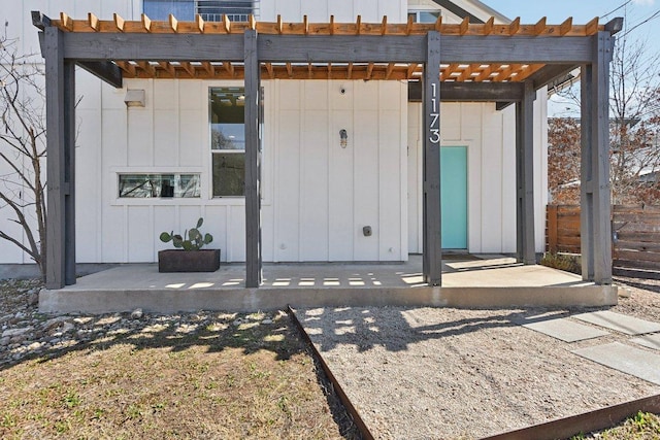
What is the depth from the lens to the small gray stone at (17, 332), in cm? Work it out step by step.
Opposite edges: (1, 334), (33, 328)
True size across the line of sight ≈ 29.5 cm
Apparent size = √((33 - 1)² + (334 - 328)²) = 33 px
Focal length ≈ 370 px
Distance = focal length × true size / apparent size = 370 × 29.5 / 33 = 330.8 cm
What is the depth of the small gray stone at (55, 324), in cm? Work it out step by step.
Opposite edges: (43, 327), (68, 318)
True size across the line of sight ≈ 25.3 cm
Apparent size = √((68 - 43)² + (327 - 318)²) = 27 px
Distance = focal length × true size / apparent size = 370 × 25.3 / 27 = 346.7 cm
